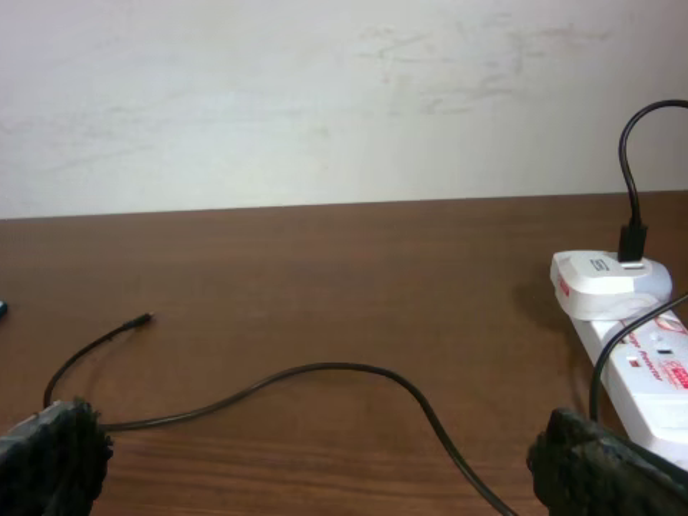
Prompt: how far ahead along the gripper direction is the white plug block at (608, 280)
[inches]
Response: It's 8.5 inches.

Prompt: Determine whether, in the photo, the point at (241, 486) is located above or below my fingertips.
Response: The point at (241, 486) appears below the fingertips in the photo.

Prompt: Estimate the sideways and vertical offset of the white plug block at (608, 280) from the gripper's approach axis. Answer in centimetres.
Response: Move 19.6 centimetres right and 7.7 centimetres down.

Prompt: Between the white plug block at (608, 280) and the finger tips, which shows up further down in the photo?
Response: The finger tips are further down in the photo.

